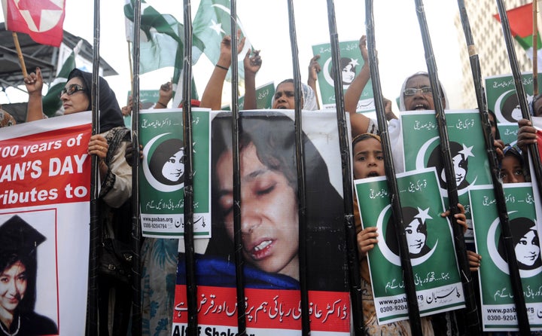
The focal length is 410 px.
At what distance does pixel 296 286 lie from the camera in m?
1.40

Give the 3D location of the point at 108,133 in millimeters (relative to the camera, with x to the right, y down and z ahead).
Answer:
(-856, -180, 2135)

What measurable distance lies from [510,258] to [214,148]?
111 cm

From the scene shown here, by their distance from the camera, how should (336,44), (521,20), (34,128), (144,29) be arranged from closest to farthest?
(336,44) → (34,128) → (144,29) → (521,20)

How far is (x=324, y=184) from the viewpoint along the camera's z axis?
4.77ft

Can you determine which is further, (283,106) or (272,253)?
(283,106)

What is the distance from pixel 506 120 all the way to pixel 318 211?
1.85m

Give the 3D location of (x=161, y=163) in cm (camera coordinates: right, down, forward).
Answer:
(-43, -2, 159)

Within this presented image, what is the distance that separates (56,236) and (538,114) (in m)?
2.56

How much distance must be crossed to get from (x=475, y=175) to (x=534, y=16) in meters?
1.26

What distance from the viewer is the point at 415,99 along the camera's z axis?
7.99 ft

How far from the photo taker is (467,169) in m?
1.55

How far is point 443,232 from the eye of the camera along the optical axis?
4.66ft

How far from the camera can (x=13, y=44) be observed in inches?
372

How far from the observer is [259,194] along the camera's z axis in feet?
4.83

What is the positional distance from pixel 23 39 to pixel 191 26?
30.8 ft

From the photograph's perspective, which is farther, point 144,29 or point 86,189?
point 144,29

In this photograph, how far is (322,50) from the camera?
4.23m

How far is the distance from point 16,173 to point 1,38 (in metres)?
9.66

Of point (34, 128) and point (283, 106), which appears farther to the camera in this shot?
point (283, 106)

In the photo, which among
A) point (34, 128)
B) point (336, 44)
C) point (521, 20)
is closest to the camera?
point (336, 44)

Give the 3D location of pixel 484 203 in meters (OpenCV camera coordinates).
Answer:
(0.77, 0.13, 1.47)

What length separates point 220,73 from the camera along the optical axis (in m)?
2.40
